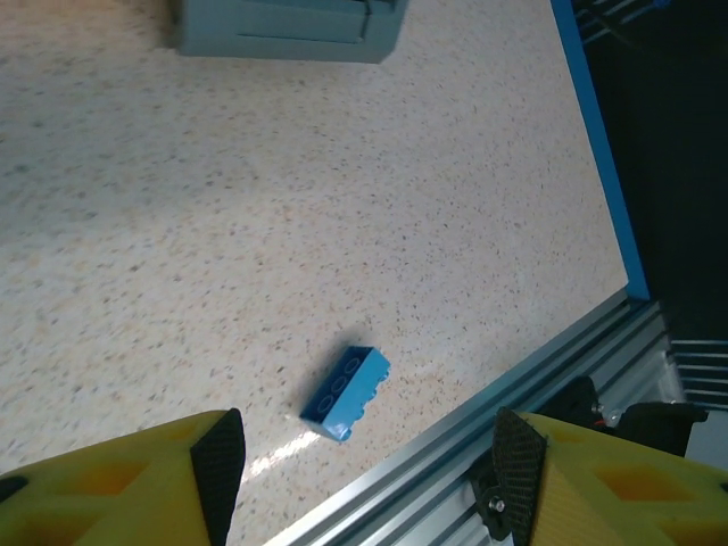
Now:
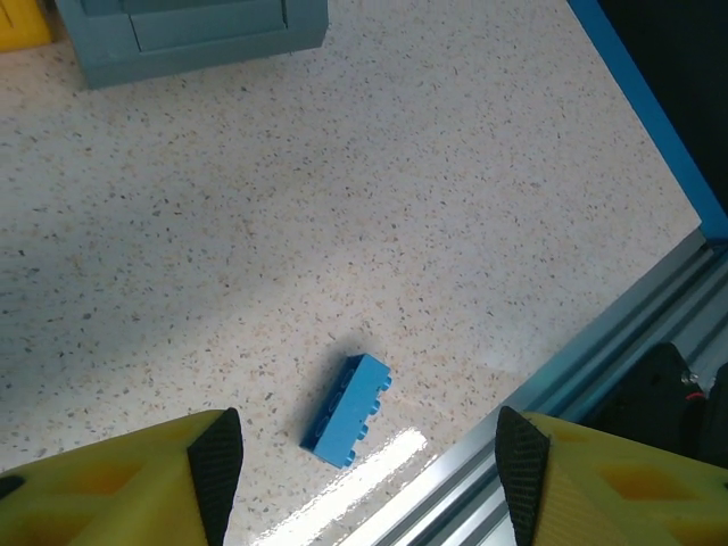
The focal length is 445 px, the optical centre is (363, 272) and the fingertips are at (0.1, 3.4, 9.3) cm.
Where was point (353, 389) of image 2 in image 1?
[359, 377]
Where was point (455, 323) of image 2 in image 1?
[437, 332]
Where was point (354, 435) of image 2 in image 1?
[354, 416]
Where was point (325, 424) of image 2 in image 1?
[331, 403]
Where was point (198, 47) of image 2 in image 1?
[285, 42]
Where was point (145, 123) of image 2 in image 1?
[211, 94]
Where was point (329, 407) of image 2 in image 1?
[332, 388]
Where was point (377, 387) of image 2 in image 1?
[378, 377]
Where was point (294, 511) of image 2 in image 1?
[286, 472]
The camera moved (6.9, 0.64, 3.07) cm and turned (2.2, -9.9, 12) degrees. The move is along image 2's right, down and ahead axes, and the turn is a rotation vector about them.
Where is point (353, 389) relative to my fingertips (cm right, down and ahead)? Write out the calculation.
In image 1: (359, 377)
Lens distortion: small
Without the rotation = (359, 377) rotated by (-2.2, 9.9, -12) degrees = (461, 387)
Parallax in x = 461 − 353 = 108 px
Pixels from centre = 461 − 363 = 98 px
Depth = (focal length × move right − pixels from centre × move ahead) ÷ parallax = (445 × 6.9 − 98 × 3.07) ÷ 108 = (3070.5 − 300.86) ÷ 108 = 2769.64 ÷ 108 = 25.6 cm
Right of the camera = (x − centre x) × depth ÷ focal length = (353 − 363) × 25.6 ÷ 445 = -0.6 cm
Down from the camera = (y − centre y) × depth ÷ focal length = (389 − 272) × 25.6 ÷ 445 = 6.7 cm
From the fingertips = (right, down, depth) − fingertips = (-0.6, 6.7, 25.6) − (0.1, 3.4, 9.3) = (-0.7, 3.3, 16.3) cm
Between the fingers? no
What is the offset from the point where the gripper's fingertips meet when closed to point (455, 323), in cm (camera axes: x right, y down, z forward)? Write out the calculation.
In image 1: (437, 332)
Lens distortion: small
Without the rotation = (437, 332) rotated by (-2.2, 9.9, -12) degrees = (533, 327)
Parallax in x = 533 − 455 = 78 px
Pixels from centre = 533 − 363 = 170 px
Depth = (focal length × move right − pixels from centre × move ahead) ÷ parallax = (445 × 6.9 − 170 × 3.07) ÷ 78 = (3070.5 − 521.9) ÷ 78 = 2548.6 ÷ 78 = 32.7 cm
Right of the camera = (x − centre x) × depth ÷ focal length = (455 − 363) × 32.7 ÷ 445 = 6.8 cm
Down from the camera = (y − centre y) × depth ÷ focal length = (323 − 272) × 32.7 ÷ 445 = 3.7 cm
From the fingertips = (right, down, depth) − fingertips = (6.8, 3.7, 32.7) − (0.1, 3.4, 9.3) = (6.7, 0.3, 23.4) cm
Between the fingers? no
